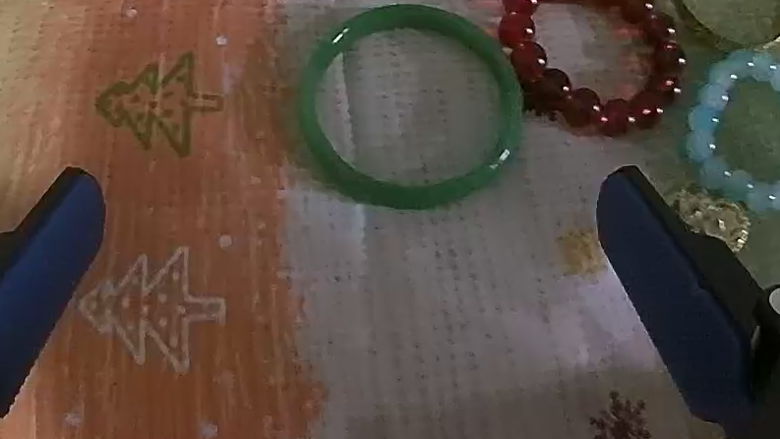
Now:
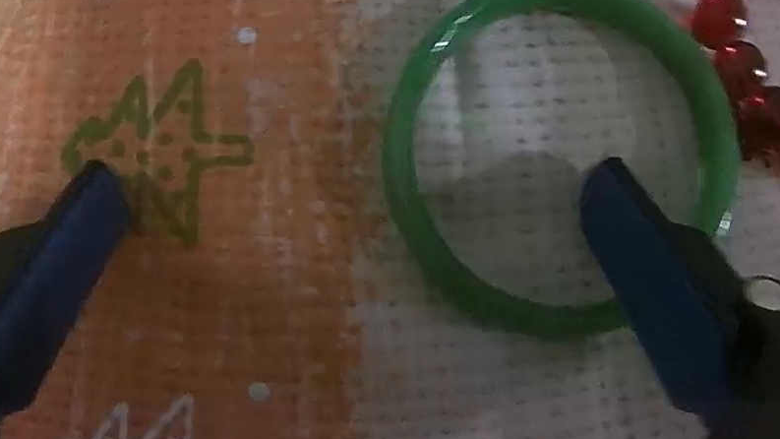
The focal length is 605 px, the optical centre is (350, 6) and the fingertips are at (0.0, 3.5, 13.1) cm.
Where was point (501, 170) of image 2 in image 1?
[371, 113]
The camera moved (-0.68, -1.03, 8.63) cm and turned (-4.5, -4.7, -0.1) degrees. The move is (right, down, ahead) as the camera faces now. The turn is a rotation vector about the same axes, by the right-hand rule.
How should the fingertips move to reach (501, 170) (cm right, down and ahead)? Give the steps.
Same point in image 1: (371, 113)
Lens distortion: small
Without the rotation = (371, 113) rotated by (4.5, 4.7, 0.1) degrees = (420, 65)
Disparity in y = 65 − 170 = -105 px
Pixels from centre = 65 − 6 = 59 px
Depth = (focal length × move down − pixels from centre × move ahead) ÷ disparity = (605 × (-1.03) − 59 × 8.63) ÷ (-105) = (-623.15 − 509.17) ÷ (-105) = -1132.32 ÷ (-105) = 10.8 cm
Right of the camera ≈ 2.8 cm
Down from the camera ≈ 3.1 cm
Offset = (right, down, depth) − fingertips = (2.8, 3.1, 10.8) − (0.0, 3.5, 13.1) = (2.8, -0.4, -2.3) cm
Between the fingers? maybe
